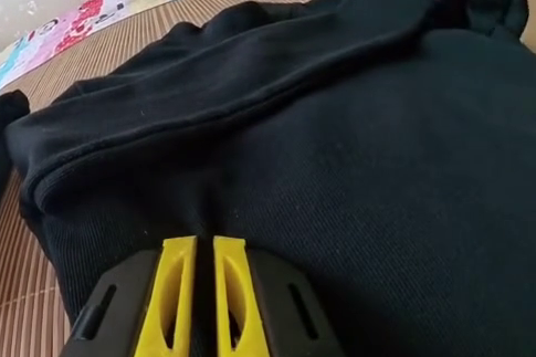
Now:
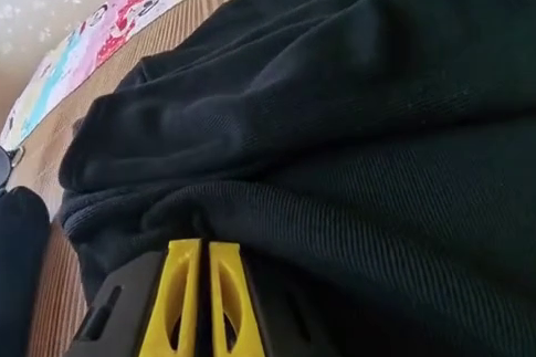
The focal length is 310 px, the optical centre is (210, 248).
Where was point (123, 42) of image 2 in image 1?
[80, 39]
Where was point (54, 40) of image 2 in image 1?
[2, 44]
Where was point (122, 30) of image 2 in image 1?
[79, 32]
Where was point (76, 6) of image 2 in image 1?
[29, 16]
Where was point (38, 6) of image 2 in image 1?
out of view
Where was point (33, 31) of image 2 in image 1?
out of view
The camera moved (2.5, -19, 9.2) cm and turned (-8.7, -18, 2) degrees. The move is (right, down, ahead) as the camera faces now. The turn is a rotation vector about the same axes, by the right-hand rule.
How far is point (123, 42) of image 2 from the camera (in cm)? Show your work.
Same point in image 1: (80, 39)
Lens distortion: too large to triangulate
Depth ~ 48.7 cm
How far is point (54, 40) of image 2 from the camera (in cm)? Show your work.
Same point in image 1: (2, 44)
Lens distortion: too large to triangulate
Depth ~ 109.5 cm
